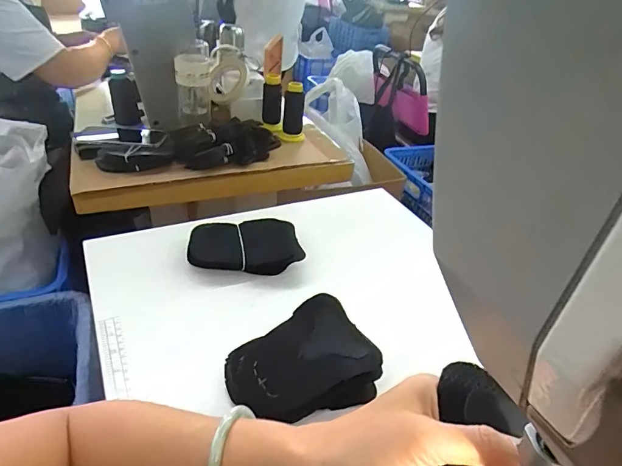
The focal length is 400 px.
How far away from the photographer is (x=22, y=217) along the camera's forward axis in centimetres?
73.3

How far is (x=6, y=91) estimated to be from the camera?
3.258 feet

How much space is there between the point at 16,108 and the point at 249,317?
36.65 inches

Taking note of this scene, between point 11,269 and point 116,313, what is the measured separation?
1.428ft

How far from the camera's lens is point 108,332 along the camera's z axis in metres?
0.45

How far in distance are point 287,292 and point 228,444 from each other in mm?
295

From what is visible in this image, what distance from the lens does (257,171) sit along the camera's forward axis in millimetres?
776

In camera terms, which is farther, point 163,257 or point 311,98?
point 311,98

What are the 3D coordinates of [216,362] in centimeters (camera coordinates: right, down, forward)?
(-11.3, 15.6, 48.5)

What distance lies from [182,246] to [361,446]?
1.357ft

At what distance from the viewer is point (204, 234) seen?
0.57 meters

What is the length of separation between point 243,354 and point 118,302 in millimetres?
172

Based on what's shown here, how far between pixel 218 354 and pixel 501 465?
0.36m

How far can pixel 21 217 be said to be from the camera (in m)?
0.73

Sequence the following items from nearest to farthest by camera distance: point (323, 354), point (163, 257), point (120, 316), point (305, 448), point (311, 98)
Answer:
1. point (305, 448)
2. point (323, 354)
3. point (120, 316)
4. point (163, 257)
5. point (311, 98)

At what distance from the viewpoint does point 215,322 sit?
1.650 feet

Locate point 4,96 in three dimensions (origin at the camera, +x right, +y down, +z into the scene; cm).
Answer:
(-75.7, -33.7, 99.7)

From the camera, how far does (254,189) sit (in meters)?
0.81

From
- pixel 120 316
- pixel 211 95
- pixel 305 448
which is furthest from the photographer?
pixel 211 95

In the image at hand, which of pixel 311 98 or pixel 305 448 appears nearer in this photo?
pixel 305 448

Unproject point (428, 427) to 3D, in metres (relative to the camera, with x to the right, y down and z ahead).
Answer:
(0.058, 0.096, 0.200)

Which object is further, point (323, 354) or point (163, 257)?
point (163, 257)

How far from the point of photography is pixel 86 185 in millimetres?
670
